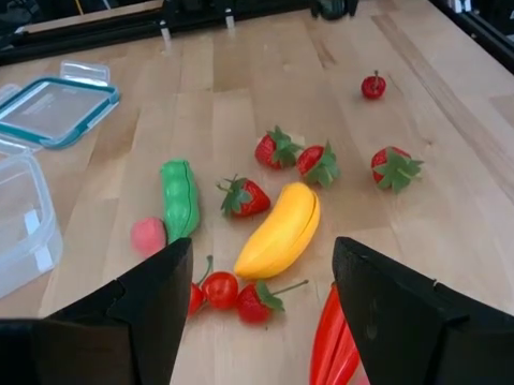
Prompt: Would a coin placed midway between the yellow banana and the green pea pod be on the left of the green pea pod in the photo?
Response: No

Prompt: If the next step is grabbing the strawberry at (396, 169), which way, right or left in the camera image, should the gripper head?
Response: Right

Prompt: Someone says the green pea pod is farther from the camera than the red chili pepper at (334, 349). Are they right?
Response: Yes

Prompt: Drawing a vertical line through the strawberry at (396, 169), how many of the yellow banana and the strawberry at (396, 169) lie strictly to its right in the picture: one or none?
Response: None

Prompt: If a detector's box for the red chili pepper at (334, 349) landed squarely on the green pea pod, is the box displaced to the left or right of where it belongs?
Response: Left

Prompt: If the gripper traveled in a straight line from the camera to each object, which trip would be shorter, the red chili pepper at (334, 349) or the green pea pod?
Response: The red chili pepper

